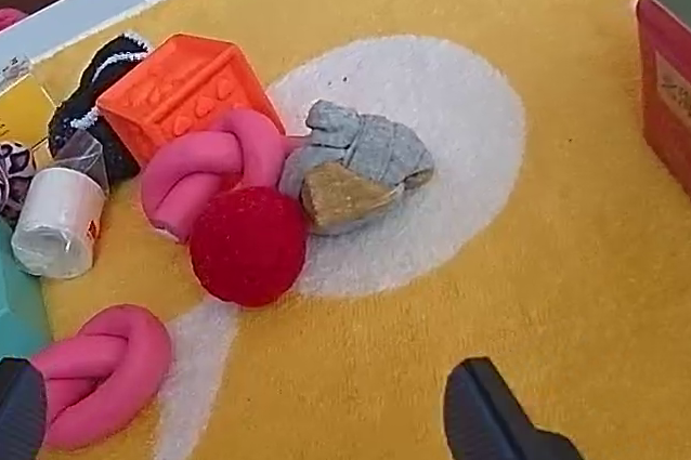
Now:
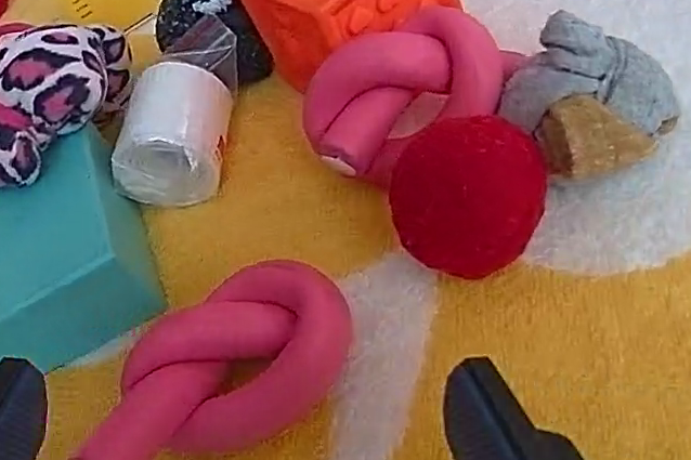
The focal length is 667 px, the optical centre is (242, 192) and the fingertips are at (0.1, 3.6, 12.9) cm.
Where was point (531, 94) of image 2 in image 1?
[295, 167]
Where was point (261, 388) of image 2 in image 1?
[101, 396]
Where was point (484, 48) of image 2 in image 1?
[267, 136]
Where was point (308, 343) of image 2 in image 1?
[132, 361]
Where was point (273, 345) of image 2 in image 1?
[110, 365]
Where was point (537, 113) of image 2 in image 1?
[298, 180]
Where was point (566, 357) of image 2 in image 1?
[325, 358]
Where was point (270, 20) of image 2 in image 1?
[125, 130]
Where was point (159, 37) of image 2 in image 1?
[50, 148]
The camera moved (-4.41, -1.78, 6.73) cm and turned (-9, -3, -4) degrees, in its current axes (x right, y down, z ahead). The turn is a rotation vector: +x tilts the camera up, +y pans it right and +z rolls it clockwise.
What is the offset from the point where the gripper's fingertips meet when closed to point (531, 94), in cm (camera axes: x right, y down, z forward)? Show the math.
Same point in image 1: (295, 167)
Lens distortion: too large to triangulate
Estimated depth ≈ 16.5 cm
Right of the camera ≈ 7.7 cm
Down from the camera ≈ -2.6 cm
Offset = (right, down, depth) - fingertips = (7.7, -2.6, 16.5) - (0.1, 3.6, 12.9) = (7.6, -6.2, 3.6) cm
Between the fingers? no
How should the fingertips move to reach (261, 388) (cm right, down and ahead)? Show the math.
Same point in image 1: (101, 396)
Lens distortion: too large to triangulate
Estimated depth ≈ 15.9 cm
Right of the camera = (x - centre x) × depth / focal length = (261 - 242) × 15.9 / 667 = 0.5 cm
Down from the camera = (y - centre y) × depth / focal length = (388 - 192) × 15.9 / 667 = 4.7 cm
Offset = (right, down, depth) - fingertips = (0.5, 4.7, 15.9) - (0.1, 3.6, 12.9) = (0.4, 1.1, 3.0) cm
Between the fingers? no
